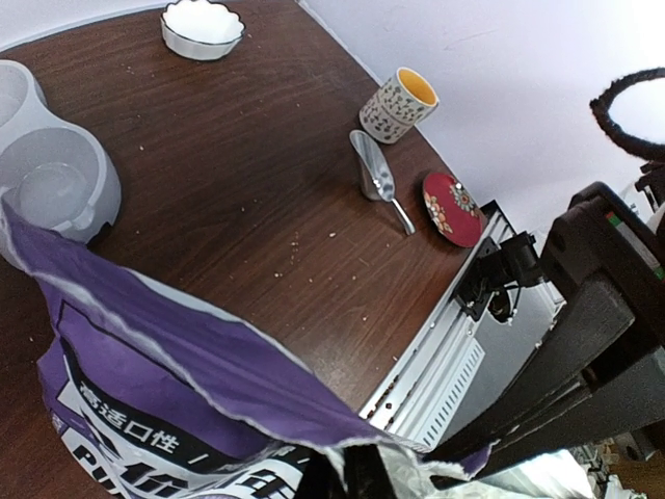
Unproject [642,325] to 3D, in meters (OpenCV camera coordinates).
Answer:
(0.087, 0.019, 0.074)

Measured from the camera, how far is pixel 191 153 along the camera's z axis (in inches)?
15.68

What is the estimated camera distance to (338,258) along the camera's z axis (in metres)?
0.46

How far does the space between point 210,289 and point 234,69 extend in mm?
365

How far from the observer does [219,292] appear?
0.36 metres

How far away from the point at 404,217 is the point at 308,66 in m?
0.34

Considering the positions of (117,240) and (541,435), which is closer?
(541,435)

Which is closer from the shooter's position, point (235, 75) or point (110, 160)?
point (110, 160)

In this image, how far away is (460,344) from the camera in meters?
0.52

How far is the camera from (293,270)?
416 millimetres

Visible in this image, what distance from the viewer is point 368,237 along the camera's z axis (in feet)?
1.64

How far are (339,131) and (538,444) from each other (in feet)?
1.81

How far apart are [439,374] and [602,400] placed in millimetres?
425

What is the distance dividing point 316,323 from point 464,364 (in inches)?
10.27

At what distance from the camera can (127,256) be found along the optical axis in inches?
12.47

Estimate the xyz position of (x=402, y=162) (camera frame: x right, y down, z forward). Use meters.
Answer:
(0.111, -0.178, 0.617)

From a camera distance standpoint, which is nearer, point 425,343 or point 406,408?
point 406,408

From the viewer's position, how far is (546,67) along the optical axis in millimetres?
512

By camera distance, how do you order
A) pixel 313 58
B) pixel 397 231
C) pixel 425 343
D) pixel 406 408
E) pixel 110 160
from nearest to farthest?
pixel 110 160 → pixel 406 408 → pixel 425 343 → pixel 397 231 → pixel 313 58

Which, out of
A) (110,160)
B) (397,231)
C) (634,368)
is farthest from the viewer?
(397,231)

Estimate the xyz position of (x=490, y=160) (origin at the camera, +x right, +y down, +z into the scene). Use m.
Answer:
(0.320, -0.213, 0.683)

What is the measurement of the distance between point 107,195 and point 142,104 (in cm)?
17.1

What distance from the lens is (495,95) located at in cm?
60.3
